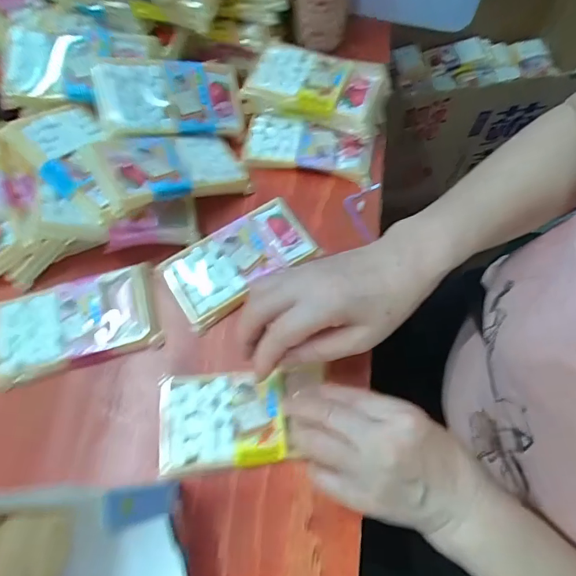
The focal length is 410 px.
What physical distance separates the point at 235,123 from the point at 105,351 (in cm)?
25.7

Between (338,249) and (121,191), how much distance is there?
0.198 meters

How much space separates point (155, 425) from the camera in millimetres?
327

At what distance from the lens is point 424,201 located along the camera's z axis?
2.670 feet

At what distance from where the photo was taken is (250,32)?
46.3 centimetres

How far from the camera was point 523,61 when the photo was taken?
37.92 inches

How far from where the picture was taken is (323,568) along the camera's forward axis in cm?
29.3

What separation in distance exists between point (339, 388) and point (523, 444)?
5.58 inches

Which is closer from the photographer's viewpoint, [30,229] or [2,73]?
[30,229]

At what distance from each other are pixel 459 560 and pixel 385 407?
111 millimetres

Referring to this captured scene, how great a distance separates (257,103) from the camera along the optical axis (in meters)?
0.433

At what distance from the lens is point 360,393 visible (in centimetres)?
29.4

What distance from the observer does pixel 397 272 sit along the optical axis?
285 millimetres

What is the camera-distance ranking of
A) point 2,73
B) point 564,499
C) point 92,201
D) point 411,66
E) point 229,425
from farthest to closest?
point 411,66
point 2,73
point 92,201
point 229,425
point 564,499

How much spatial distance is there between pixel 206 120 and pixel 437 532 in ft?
1.326

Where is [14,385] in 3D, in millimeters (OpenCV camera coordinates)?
(-222, 79, 340)

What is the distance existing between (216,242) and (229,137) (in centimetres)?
12.3

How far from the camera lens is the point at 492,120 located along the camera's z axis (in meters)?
0.676

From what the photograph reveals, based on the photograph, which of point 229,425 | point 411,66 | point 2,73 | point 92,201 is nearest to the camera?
point 229,425

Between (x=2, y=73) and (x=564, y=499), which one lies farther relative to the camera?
(x=2, y=73)

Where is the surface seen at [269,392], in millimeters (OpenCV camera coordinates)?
(-14, 83, 325)

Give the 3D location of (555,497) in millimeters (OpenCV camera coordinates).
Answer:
(177, 139, 268)

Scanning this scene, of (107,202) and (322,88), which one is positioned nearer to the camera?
(107,202)
